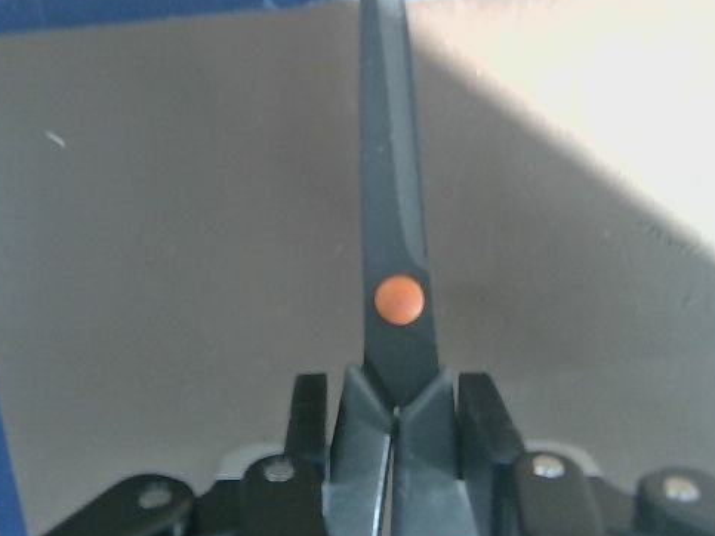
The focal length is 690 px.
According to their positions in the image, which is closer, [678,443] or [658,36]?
[658,36]

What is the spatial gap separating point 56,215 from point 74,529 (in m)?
0.105

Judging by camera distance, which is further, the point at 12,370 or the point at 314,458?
the point at 12,370

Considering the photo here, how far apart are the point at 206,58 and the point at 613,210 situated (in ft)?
0.357

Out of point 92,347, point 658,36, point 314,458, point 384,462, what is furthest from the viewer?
point 92,347

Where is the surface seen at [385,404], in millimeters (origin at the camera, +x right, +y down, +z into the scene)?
(6, 28, 142)

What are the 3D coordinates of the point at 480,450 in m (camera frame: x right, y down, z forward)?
(0.022, 0.033, 0.125)

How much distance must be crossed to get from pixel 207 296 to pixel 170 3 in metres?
0.074

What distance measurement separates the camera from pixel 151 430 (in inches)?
7.68

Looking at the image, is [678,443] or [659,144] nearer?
[659,144]

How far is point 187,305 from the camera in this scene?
0.185 m

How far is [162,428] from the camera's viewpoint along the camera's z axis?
0.640 ft

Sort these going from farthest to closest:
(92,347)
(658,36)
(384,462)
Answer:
1. (92,347)
2. (658,36)
3. (384,462)

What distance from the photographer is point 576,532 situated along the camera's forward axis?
0.091 meters

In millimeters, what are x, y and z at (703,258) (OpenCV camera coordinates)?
(89, -3, 180)

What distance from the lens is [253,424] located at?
0.637 ft

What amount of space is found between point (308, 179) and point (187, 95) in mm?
37

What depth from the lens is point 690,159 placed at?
0.173 metres

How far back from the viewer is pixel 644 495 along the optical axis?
0.106 m

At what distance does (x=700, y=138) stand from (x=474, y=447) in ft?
0.328

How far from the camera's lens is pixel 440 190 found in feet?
0.573

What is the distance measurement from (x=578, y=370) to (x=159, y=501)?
124 mm

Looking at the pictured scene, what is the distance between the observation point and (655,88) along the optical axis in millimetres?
168
